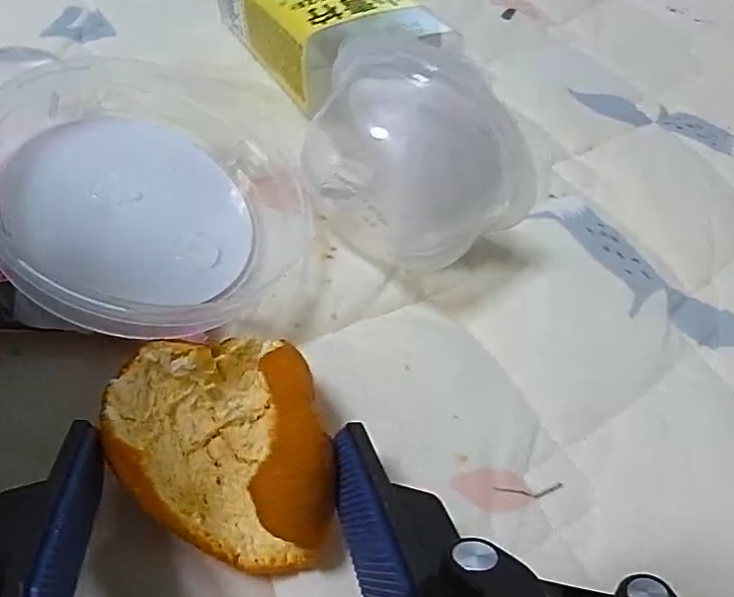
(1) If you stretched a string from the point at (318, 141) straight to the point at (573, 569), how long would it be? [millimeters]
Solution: 124 millimeters.
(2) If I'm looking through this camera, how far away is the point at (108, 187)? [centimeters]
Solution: 15.6 centimeters.
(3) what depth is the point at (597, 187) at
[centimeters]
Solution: 21.4 centimeters.
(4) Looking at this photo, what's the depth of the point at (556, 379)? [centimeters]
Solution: 16.0 centimeters.
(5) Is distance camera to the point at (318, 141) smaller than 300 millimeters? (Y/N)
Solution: Y.
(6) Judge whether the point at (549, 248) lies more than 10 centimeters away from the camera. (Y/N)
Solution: Y.
